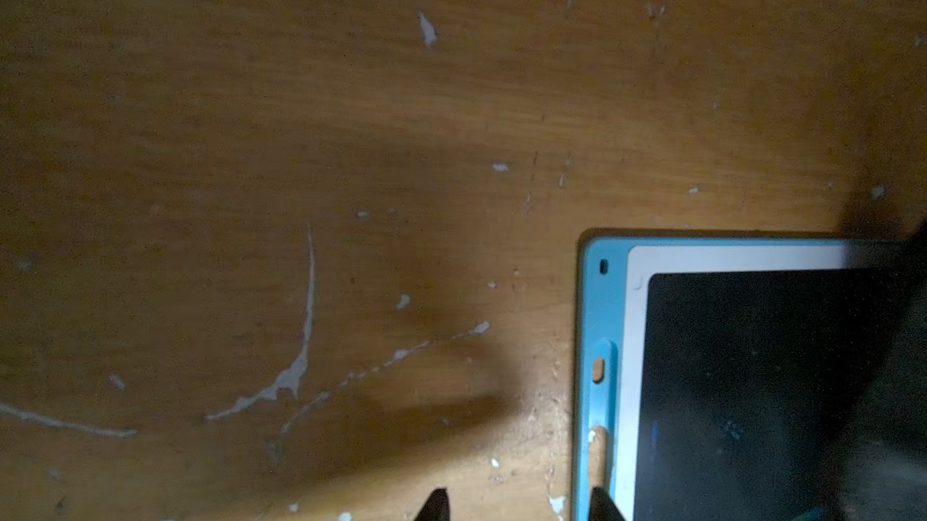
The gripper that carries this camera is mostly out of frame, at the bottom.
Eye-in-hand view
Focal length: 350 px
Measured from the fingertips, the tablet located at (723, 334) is 10 cm away.
